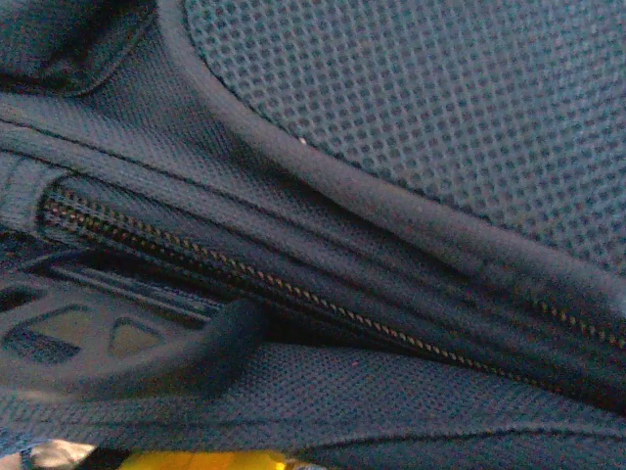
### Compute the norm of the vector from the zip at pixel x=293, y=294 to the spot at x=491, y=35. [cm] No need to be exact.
6

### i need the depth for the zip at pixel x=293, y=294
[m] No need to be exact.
0.07

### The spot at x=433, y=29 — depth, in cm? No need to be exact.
7

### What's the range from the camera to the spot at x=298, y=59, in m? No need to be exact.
0.07

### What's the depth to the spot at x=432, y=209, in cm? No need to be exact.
6

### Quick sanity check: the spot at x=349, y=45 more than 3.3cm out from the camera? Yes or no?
yes

